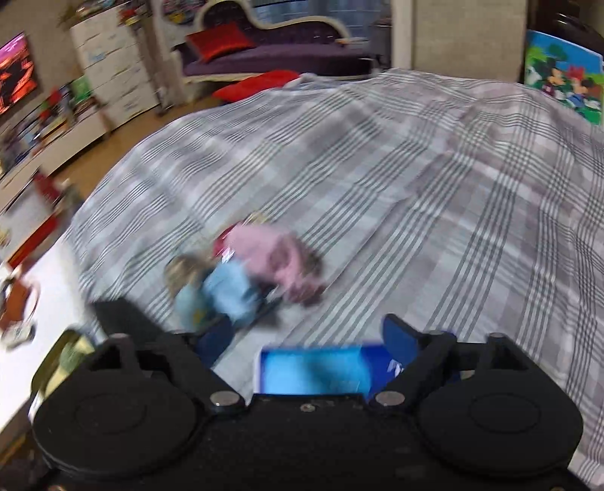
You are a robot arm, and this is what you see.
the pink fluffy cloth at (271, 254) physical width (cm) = 5.7
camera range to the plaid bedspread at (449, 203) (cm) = 36.8
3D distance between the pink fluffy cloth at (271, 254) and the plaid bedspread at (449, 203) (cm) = 26.5
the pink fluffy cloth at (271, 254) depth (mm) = 281
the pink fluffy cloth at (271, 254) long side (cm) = 12.1
